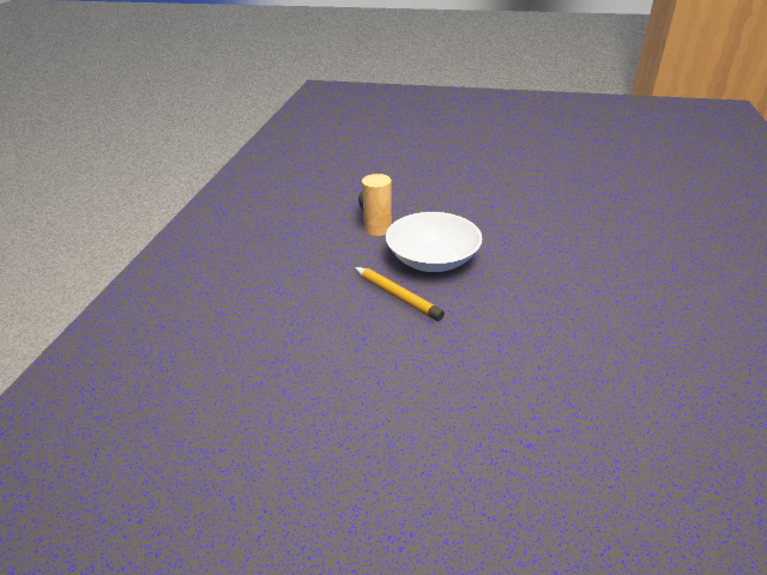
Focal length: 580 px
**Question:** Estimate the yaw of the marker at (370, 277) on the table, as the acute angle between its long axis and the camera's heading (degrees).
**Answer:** 45

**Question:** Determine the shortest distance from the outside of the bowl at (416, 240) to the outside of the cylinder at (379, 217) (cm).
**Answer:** 2.5

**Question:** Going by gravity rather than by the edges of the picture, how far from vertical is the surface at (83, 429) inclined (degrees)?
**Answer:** 90

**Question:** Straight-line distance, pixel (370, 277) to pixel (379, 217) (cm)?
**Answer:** 10.8

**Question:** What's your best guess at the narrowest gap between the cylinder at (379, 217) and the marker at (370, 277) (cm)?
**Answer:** 8.3

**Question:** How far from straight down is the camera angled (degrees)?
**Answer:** 53

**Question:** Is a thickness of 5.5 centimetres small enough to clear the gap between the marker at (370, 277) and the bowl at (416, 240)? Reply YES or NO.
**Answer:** NO

